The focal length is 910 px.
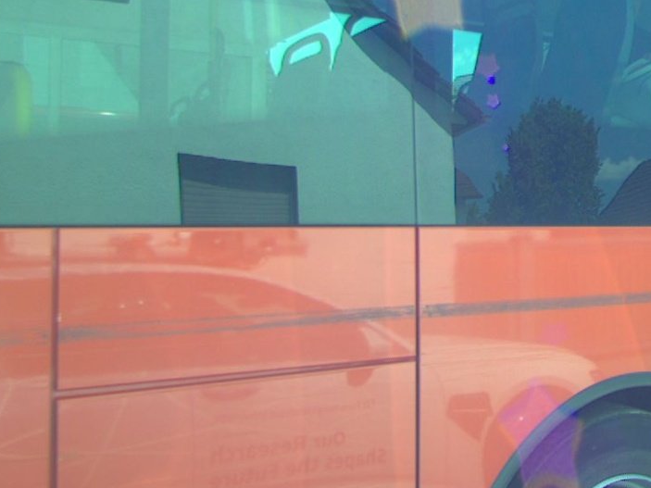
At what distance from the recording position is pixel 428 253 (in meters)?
2.17

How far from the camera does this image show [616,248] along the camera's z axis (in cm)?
237

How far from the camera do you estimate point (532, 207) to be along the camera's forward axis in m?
2.24

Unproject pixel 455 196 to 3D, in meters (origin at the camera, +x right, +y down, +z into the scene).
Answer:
(0.30, -0.11, 2.14)

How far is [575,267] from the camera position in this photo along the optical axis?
232cm

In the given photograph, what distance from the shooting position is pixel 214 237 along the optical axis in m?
1.89

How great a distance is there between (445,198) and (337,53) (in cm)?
40

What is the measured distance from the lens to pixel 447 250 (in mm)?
2159

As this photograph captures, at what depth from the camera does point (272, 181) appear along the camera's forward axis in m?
1.98

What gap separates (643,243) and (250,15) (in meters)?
1.19

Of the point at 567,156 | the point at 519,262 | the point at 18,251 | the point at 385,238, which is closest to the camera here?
the point at 18,251

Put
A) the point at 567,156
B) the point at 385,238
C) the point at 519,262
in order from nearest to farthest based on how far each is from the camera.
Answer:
1. the point at 385,238
2. the point at 519,262
3. the point at 567,156

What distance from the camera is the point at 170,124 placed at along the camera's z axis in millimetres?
1901

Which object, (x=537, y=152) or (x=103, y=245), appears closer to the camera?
(x=103, y=245)

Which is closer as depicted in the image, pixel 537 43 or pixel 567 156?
pixel 567 156

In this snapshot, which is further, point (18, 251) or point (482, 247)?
point (482, 247)

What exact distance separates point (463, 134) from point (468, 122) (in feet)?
0.22

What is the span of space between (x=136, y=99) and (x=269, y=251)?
1.26 ft

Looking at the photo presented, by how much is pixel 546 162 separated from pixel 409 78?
41 cm

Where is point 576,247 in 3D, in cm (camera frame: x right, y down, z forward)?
(65, 1, 232)

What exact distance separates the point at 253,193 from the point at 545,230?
76 cm

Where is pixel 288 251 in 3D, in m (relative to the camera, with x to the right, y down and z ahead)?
(-0.07, 0.01, 1.95)

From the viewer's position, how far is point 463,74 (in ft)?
7.56
